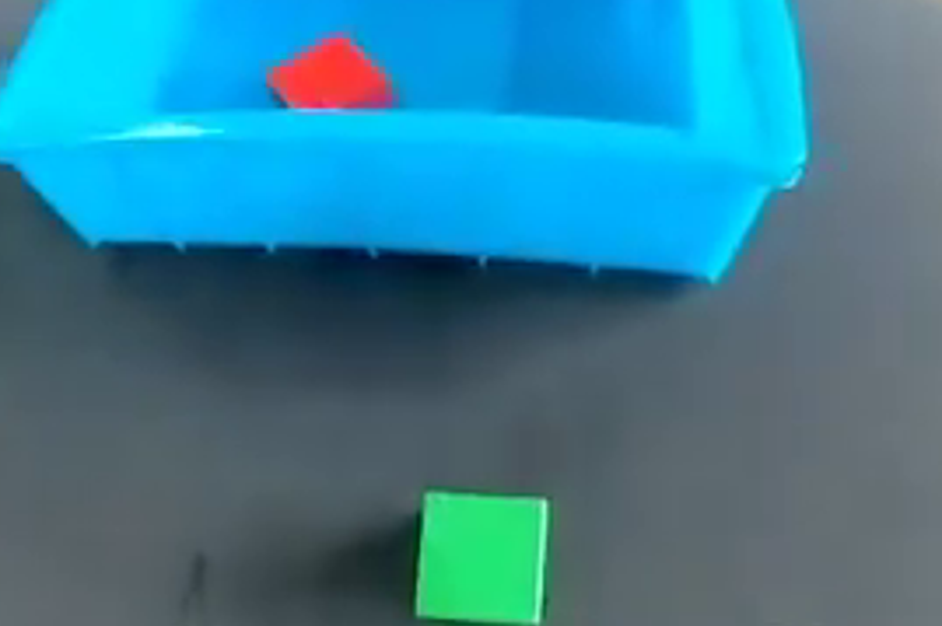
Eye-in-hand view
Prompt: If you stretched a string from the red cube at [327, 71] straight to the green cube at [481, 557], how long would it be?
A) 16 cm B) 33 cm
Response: A

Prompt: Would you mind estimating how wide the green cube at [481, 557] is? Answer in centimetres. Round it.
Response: 3 cm

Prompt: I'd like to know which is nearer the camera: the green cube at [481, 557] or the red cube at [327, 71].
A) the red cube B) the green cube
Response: B

